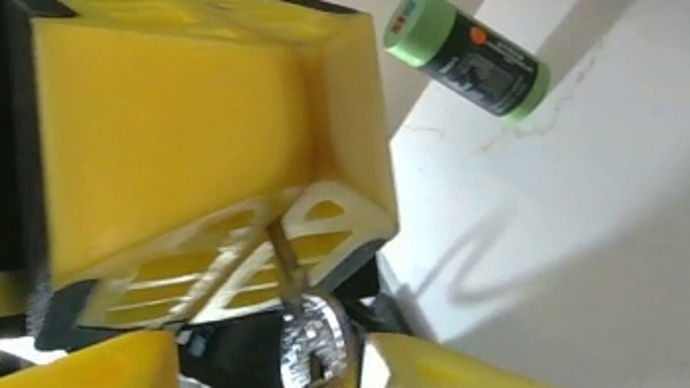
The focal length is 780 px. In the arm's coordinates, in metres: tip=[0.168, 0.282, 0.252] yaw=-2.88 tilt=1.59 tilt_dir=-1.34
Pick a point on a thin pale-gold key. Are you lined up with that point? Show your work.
Thin pale-gold key: at (285, 256)
Where the gripper would land if lowered vertically: (272, 369)
Gap right in the image ≈ 0.009 m
Gap up in the image ≈ 0.009 m
Image right, in the arm's axes = (cos(yaw), sin(yaw)) = (cos(-2.88), sin(-2.88)) = (-0.966, -0.259)
Image up, in the arm's axes = (-sin(yaw), cos(yaw)) = (0.259, -0.966)
Move = gap right · image right + gap up · image up = 0.009 · (-0.966, -0.259) + 0.009 · (0.259, -0.966) = (-0.006, -0.011) m
Target = tip + move = (0.168, 0.282) + (-0.006, -0.011) = (0.162, 0.271) m
Length of the move = √((-0.006)² + (-0.011)²) = 0.013 m
Lined up (within 0.02 m)? 0.013 < 0.02, so yes
